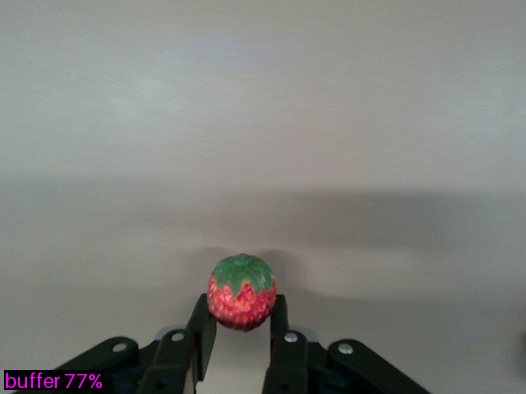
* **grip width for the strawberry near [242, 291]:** 3.0 centimeters
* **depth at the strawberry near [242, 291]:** 13.3 centimeters
